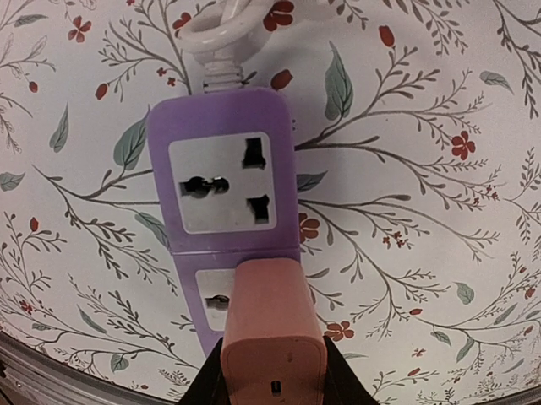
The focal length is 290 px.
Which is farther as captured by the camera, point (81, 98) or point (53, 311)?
point (53, 311)

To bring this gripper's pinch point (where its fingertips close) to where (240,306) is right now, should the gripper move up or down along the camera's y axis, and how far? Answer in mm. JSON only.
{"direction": "up", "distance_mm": 23}

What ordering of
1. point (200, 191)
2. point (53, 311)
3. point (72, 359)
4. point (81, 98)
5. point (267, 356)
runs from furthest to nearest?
point (72, 359)
point (53, 311)
point (81, 98)
point (200, 191)
point (267, 356)

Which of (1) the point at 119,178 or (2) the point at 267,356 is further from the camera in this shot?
(1) the point at 119,178

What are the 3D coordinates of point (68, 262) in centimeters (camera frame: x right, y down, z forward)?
(-12.7, 3.9, 14.7)

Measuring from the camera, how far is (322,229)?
0.437 ft

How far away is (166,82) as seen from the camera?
0.111 m

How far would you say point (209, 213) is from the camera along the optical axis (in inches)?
3.73

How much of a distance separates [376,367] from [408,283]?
0.076 metres

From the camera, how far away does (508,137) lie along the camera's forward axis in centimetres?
11.3

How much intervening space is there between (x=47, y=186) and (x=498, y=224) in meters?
0.257

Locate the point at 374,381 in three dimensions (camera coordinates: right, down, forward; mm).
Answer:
(77, 136, 178)

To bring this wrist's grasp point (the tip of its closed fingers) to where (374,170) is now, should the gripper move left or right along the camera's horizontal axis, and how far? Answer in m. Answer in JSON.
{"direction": "right", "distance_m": 0.044}

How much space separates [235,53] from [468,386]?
0.322 metres

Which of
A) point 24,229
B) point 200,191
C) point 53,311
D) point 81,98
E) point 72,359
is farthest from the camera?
point 72,359

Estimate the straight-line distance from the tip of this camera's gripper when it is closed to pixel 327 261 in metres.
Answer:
0.058

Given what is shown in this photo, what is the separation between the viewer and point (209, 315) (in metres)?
0.109

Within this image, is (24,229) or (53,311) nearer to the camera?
(24,229)

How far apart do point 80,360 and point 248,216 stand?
0.227m

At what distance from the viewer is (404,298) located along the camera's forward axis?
148 mm

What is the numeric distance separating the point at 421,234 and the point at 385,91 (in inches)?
2.86

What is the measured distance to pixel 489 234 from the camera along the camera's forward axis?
0.132m

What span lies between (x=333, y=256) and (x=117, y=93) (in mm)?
129

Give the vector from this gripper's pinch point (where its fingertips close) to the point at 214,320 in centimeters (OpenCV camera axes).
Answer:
(-2.5, -0.4, 1.7)

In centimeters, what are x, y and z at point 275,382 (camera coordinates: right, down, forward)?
(0.1, 4.9, 6.7)

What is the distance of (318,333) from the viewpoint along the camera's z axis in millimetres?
66

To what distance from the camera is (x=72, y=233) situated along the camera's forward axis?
0.139 m
